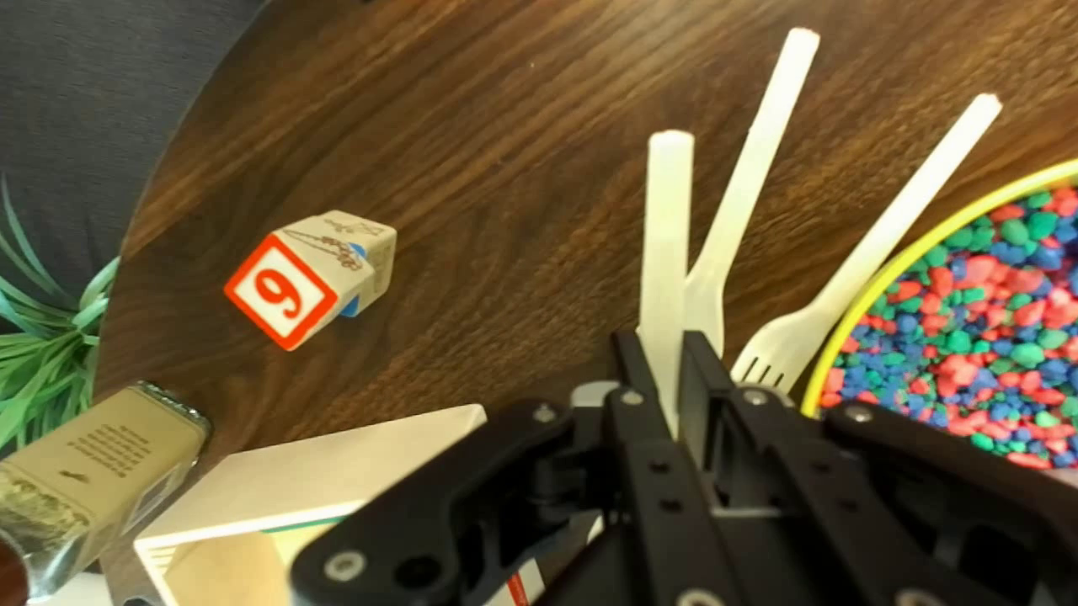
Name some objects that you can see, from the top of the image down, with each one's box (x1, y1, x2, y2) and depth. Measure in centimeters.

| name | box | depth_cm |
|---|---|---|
| white plastic fork | [731, 94, 1001, 392] | 24.6 |
| green plant | [0, 173, 119, 448] | 79.1 |
| colorful gravel | [820, 189, 1078, 469] | 21.4 |
| wooden alphabet block | [321, 210, 397, 317] | 23.6 |
| wooden alphabet block | [225, 216, 377, 351] | 19.8 |
| white box | [134, 404, 542, 606] | 28.0 |

